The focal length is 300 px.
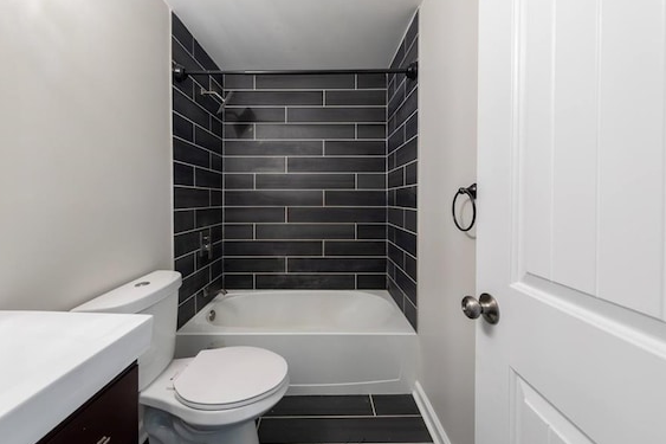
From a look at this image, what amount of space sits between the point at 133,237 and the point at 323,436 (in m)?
1.35

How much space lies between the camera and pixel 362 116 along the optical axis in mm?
2514

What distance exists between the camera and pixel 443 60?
1402 millimetres

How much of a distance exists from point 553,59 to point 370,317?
2.16 m

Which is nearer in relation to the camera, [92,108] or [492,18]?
[492,18]

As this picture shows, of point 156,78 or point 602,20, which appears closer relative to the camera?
point 602,20

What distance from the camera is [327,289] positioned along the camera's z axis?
8.53ft

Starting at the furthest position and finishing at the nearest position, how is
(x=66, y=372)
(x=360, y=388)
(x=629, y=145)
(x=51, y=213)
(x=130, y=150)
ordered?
1. (x=360, y=388)
2. (x=130, y=150)
3. (x=51, y=213)
4. (x=66, y=372)
5. (x=629, y=145)

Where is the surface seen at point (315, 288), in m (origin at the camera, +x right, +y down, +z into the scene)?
(-0.16, 0.56, 2.60)

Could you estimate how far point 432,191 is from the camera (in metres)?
1.57

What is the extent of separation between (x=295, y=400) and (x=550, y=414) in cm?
157

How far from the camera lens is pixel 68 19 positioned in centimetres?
100

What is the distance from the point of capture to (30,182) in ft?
2.92

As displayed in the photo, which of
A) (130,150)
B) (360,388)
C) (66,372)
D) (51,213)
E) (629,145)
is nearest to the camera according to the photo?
(629,145)

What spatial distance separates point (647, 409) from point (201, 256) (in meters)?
2.15

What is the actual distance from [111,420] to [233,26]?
79.6 inches

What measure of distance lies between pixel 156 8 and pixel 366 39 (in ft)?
4.15

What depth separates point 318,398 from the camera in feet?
6.04

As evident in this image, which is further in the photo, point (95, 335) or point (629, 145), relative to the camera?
point (95, 335)

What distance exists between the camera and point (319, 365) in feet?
6.07

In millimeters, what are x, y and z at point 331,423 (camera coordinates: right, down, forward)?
(-12, 1066, 1656)

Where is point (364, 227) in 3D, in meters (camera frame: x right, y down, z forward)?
(0.26, 0.04, 2.59)

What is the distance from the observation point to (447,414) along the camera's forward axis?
1.43 metres
